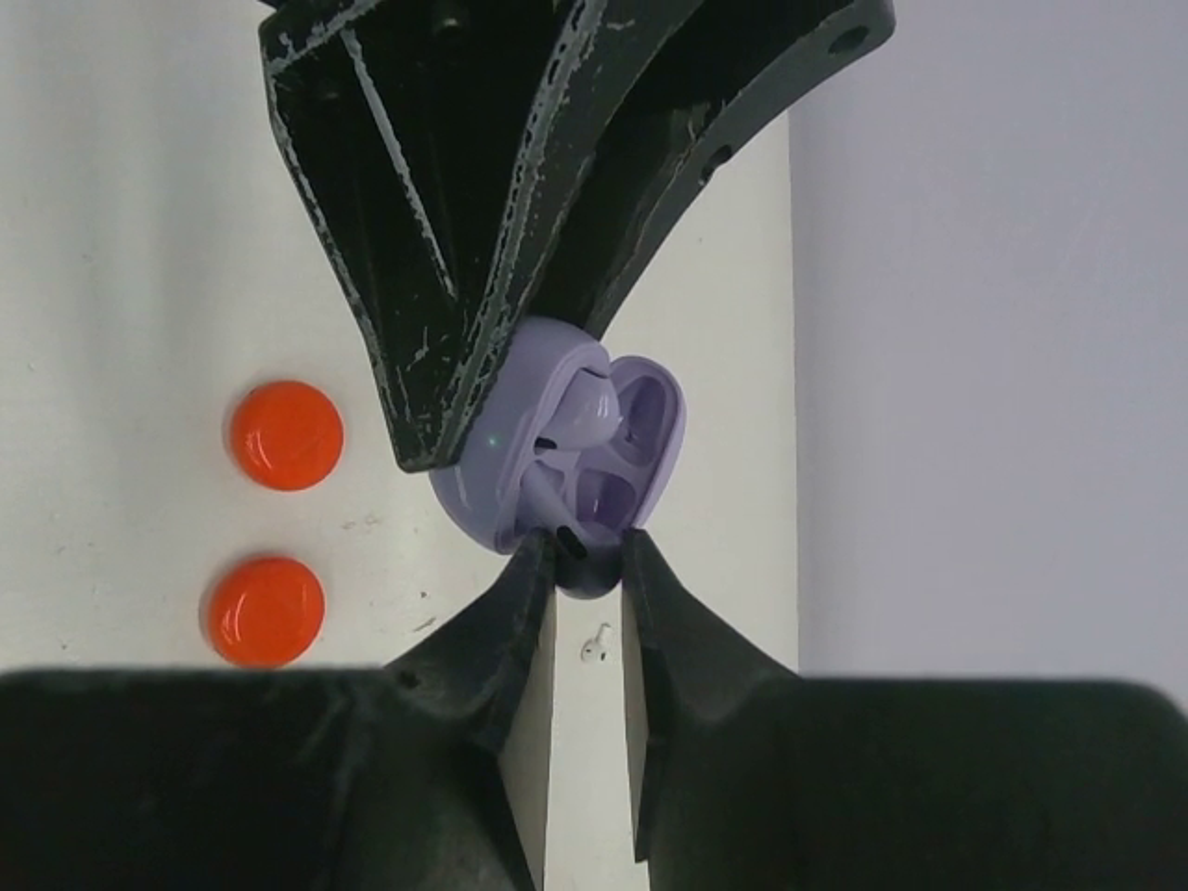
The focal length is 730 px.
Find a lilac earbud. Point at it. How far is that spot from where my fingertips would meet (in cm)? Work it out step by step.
Where the fingertips would meet: pixel (589, 536), depth ≈ 14.9 cm
Lilac earbud: pixel (576, 437), depth ≈ 14.1 cm
Forward = object depth - fingertip depth = 14.1 - 14.9 = -0.8 cm
Right of the fingertips ≈ -0.3 cm
Down from the fingertips ≈ -2.0 cm
Total distance = √(forward² + right² + down²) = √((-0.8)² + (-0.3)² + (-2.0)²) = 2.2 cm
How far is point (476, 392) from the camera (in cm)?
13.6
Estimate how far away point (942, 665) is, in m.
0.686
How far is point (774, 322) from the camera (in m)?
0.711
